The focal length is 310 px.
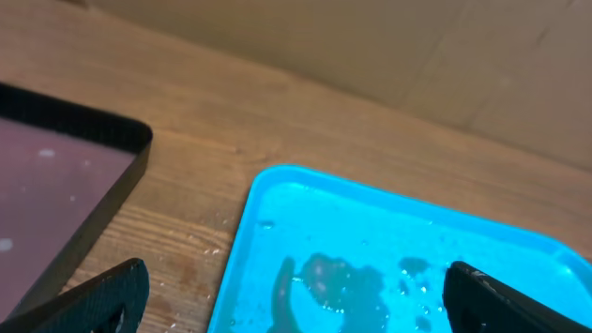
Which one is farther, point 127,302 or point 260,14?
point 260,14

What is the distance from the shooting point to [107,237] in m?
0.241

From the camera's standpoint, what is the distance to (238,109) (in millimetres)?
429

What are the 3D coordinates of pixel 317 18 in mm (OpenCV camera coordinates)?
(35, -240, 493)

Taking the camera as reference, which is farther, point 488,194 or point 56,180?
point 488,194

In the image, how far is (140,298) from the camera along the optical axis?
9.1 centimetres

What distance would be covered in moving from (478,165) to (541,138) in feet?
0.631

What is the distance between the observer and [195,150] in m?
0.343

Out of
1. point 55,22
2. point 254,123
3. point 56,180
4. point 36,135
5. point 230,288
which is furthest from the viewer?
point 55,22

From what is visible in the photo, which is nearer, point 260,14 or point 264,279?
point 264,279

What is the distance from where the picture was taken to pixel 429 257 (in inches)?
12.38

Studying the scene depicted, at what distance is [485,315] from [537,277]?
355 millimetres

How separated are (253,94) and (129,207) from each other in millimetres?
266

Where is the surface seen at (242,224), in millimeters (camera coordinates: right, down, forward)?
(-46, 50, 263)

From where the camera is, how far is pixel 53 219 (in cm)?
23.5

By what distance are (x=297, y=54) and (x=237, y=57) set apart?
0.356 feet

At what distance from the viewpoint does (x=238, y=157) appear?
35.5cm

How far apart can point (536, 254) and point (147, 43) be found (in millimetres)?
634

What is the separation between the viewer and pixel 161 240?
252 millimetres

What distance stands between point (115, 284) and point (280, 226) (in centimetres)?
21.6

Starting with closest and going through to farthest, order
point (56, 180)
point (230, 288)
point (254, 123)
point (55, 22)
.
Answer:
1. point (230, 288)
2. point (56, 180)
3. point (254, 123)
4. point (55, 22)

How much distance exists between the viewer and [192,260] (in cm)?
24.7

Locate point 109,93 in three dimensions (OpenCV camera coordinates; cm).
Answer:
(-23.2, -9.1, 37.6)
